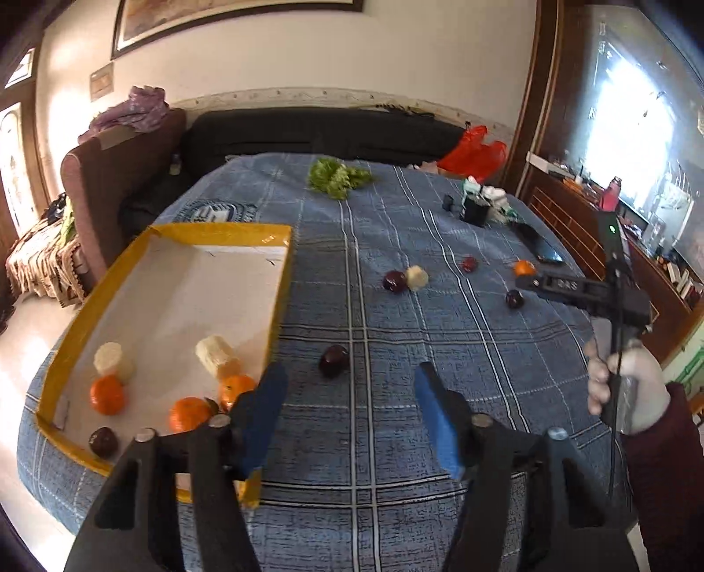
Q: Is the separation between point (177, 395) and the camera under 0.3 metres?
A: Yes
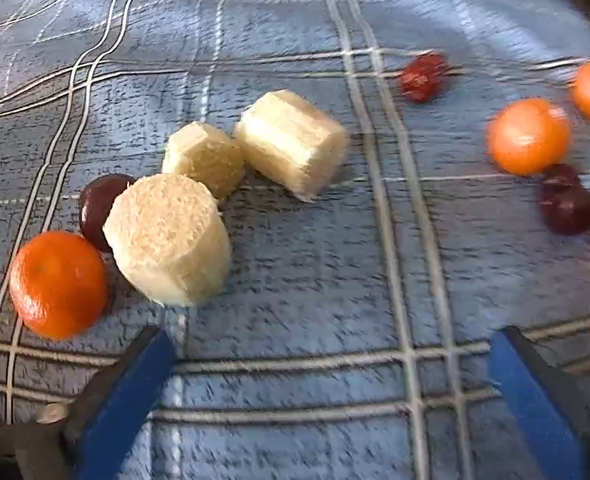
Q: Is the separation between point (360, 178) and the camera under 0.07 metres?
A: No
